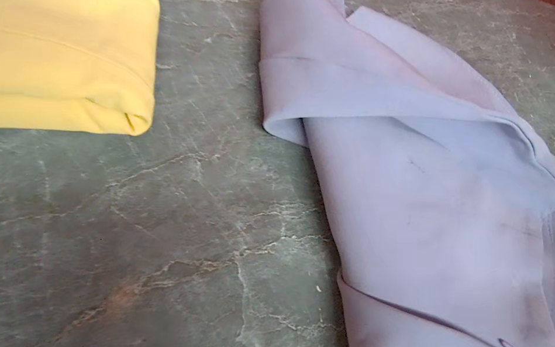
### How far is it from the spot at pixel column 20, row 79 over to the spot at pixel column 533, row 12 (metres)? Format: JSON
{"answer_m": 0.584}

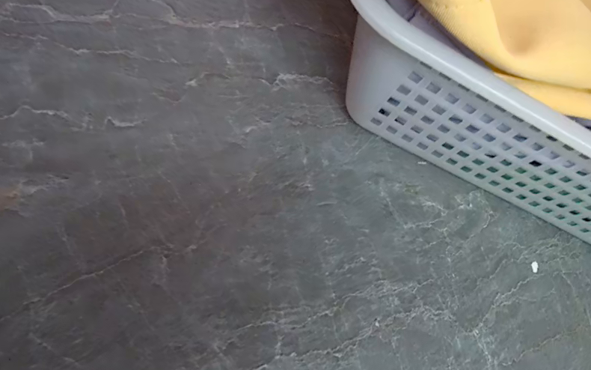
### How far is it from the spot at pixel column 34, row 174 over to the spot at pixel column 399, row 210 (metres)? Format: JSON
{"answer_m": 0.182}

